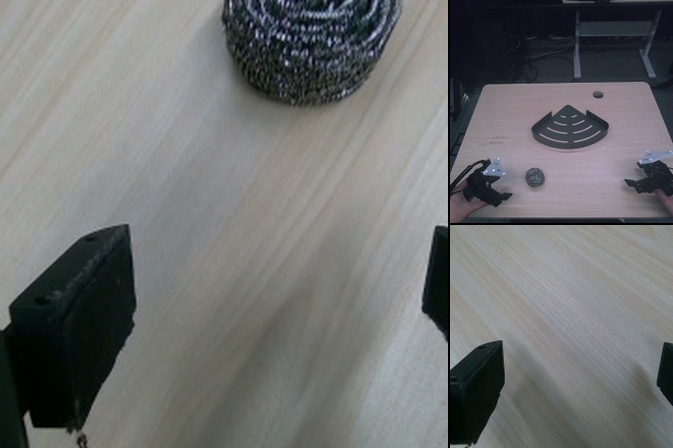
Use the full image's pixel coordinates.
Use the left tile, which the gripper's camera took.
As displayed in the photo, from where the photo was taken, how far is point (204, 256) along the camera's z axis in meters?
0.15

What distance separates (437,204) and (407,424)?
0.08 meters

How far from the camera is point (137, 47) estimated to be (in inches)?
6.53

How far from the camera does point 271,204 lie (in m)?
0.15

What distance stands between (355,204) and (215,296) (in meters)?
0.06

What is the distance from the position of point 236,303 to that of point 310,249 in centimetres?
3.3

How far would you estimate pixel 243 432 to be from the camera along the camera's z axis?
139 mm

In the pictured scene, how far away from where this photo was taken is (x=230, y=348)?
0.14 meters

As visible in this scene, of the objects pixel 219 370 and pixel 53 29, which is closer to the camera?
pixel 219 370

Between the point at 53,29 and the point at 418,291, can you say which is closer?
the point at 418,291

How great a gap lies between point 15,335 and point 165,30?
138 millimetres

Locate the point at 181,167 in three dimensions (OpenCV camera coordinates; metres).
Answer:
(-0.016, -0.022, 0.155)

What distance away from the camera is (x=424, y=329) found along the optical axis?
0.14 m

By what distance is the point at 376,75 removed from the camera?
6.10 inches

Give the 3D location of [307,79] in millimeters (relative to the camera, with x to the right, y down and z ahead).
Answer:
(27, -46, 129)

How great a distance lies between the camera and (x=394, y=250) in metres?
0.14
